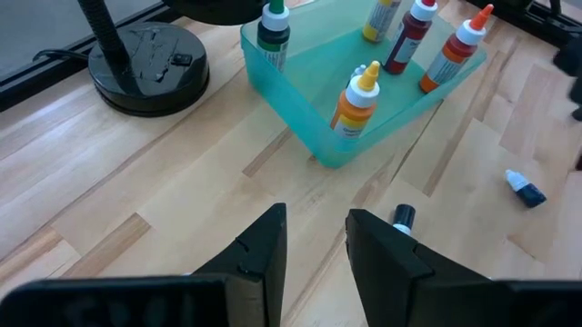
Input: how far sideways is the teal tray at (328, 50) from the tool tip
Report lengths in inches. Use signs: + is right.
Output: 1.5
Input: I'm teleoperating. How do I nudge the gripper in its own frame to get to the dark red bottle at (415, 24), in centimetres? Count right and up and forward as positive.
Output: [13.3, 9.6, 28.9]
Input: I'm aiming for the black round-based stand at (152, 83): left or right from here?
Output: left
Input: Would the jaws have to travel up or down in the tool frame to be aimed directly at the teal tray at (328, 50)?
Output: up
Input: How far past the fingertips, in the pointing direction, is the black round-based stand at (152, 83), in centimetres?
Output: 22.5
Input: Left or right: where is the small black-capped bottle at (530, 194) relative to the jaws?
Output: right
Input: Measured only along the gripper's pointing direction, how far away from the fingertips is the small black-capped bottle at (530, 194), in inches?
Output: 7.9
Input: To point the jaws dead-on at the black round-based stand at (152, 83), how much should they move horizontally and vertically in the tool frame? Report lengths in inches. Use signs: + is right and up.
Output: [-6.3, 1.3]
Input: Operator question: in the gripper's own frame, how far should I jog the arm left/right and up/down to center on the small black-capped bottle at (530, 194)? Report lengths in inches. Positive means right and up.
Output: [10.0, -3.4]
